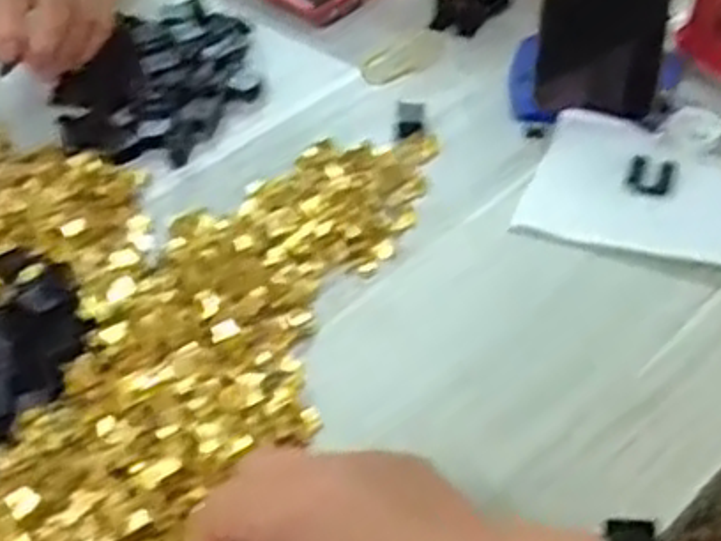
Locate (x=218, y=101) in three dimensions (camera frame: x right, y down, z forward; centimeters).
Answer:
(-8.5, -10.2, 65.8)

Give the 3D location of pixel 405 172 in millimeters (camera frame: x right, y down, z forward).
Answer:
(26, -56, 608)

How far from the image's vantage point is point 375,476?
1.368ft

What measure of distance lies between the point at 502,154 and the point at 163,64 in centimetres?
22.3

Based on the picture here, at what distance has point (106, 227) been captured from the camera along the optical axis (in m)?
0.60

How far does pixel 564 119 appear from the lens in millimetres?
625

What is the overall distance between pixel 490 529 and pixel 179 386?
0.17m

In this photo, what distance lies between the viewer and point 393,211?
599mm

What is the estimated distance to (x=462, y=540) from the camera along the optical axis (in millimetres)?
389

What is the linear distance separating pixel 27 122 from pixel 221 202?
158 millimetres

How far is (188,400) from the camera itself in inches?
19.08

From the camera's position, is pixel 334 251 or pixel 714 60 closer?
pixel 334 251

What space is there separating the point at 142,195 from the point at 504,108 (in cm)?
22.0

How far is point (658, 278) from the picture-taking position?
0.55 metres

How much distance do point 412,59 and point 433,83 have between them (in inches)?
1.19

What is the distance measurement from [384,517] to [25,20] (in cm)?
36.9

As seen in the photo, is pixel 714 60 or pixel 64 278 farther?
pixel 714 60

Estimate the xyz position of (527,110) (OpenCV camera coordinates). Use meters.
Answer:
(0.103, -0.099, 0.656)

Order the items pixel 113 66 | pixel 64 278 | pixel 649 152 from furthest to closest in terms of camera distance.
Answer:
pixel 113 66
pixel 649 152
pixel 64 278

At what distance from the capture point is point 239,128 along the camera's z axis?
667 millimetres

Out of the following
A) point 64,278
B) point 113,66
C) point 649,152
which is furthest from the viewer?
point 113,66

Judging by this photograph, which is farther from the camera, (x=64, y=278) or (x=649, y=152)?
(x=649, y=152)

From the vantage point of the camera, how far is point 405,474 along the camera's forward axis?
1.368 ft
